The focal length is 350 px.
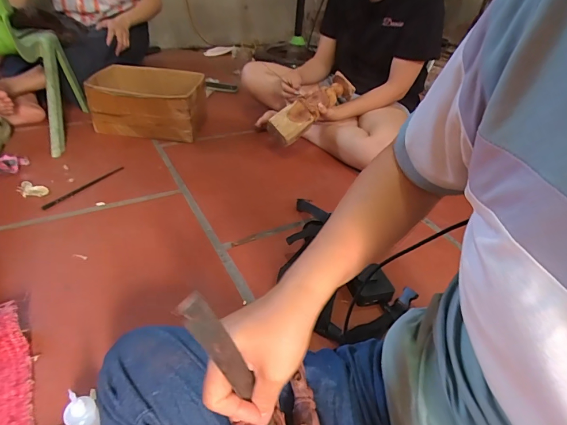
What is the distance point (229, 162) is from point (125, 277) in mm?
466

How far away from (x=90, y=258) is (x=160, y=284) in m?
0.15

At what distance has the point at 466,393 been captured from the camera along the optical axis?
0.817 feet

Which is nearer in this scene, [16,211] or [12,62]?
[16,211]

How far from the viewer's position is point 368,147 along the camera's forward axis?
38.86 inches

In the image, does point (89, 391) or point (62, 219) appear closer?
point (89, 391)

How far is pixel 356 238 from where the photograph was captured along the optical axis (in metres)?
0.32

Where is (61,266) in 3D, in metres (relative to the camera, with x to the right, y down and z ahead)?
(-0.423, 0.103, 0.670)

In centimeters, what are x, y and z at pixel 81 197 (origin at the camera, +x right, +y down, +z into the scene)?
(-47.7, -3.6, 83.1)

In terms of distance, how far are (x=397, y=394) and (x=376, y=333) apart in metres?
0.32

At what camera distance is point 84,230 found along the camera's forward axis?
28.91 inches

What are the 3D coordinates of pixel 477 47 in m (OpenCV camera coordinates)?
(0.124, -0.105, 0.224)

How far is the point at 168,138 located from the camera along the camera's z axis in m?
1.09

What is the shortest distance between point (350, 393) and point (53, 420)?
0.40 m

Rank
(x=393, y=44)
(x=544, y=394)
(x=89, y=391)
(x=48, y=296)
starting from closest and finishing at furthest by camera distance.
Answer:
(x=544, y=394)
(x=89, y=391)
(x=48, y=296)
(x=393, y=44)

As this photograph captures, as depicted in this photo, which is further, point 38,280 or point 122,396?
point 38,280

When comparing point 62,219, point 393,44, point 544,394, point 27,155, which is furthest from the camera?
point 393,44

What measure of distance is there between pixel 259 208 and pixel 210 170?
0.673 feet

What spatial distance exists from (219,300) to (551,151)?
576mm

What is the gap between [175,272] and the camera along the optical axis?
2.297 feet

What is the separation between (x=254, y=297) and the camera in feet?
2.19

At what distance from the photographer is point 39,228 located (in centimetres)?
73.9

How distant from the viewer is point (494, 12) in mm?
208
